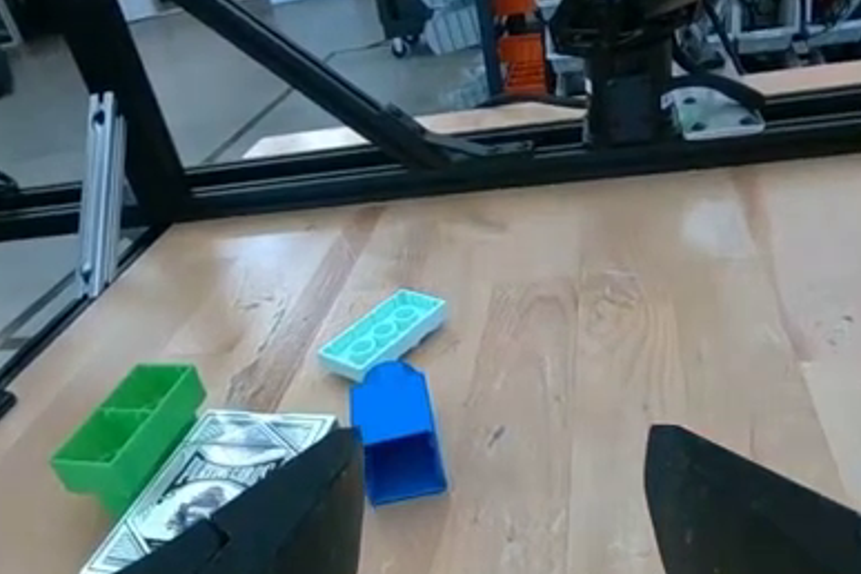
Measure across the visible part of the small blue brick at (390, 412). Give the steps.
True span ≈ 5.5 cm
Endpoints: (381, 366), (409, 497)
Span in the image = √((409 - 381)² + (497 - 366)²) = 134 px
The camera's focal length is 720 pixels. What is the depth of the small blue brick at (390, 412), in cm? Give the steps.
Distance from the camera = focal length × true span / span in the image = 720 × 5.5 / 134 = 29.6 cm
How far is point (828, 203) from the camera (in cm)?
40.3
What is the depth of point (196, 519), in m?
0.264
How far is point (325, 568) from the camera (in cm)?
8.2
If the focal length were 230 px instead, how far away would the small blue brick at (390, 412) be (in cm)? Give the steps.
Distance from the camera = focal length × true span / span in the image = 230 × 5.5 / 134 = 9.4 cm
